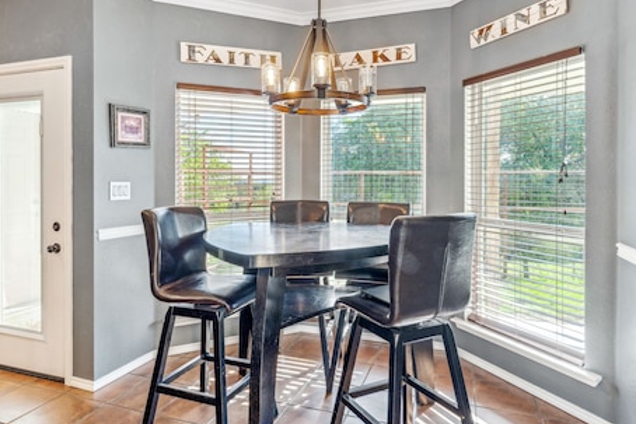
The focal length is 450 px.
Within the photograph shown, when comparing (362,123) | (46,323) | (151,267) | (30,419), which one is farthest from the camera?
(362,123)

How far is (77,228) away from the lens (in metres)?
2.88

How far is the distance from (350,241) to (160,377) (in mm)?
1118

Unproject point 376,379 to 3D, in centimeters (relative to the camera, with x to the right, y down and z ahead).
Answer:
(38, 108, 299)

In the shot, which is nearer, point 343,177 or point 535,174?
point 535,174

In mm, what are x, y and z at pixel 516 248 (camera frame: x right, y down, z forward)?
(1273, 229, 2899)

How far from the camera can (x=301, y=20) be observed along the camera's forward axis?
3682mm

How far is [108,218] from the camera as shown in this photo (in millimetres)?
2937

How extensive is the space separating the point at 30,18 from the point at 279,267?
2.53 metres

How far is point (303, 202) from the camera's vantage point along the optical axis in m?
3.10

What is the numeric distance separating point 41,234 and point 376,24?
2.86m

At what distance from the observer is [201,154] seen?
352cm

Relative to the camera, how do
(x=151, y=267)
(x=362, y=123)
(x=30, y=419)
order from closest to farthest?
(x=151, y=267)
(x=30, y=419)
(x=362, y=123)

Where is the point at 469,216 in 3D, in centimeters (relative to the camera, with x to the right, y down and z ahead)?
(60, 1, 178)

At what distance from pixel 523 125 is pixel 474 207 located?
69cm

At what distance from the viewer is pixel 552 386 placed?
2666 mm

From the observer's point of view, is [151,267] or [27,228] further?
[27,228]

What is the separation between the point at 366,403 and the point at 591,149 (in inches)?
74.3

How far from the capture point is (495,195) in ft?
9.98

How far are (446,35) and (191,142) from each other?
83.3 inches

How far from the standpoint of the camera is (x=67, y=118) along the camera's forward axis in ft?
9.26

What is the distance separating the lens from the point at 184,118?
3.43 m

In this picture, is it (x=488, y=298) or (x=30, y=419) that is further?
(x=488, y=298)
